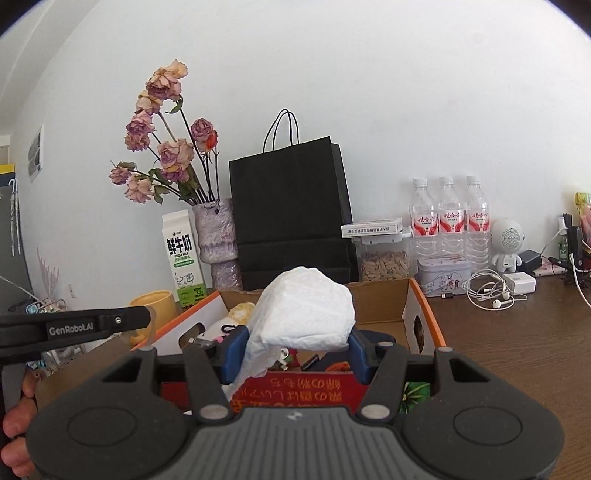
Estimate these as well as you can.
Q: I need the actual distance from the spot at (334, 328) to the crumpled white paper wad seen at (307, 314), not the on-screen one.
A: 1.4 cm
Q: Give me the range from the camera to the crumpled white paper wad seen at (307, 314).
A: 12.6 cm
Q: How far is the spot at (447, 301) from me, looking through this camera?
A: 44.3 cm
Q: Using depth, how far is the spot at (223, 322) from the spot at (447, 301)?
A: 38.5 cm
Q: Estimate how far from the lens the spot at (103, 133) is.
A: 85.5 cm
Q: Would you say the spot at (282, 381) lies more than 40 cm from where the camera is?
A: no
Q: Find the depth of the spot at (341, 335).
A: 12.1 cm
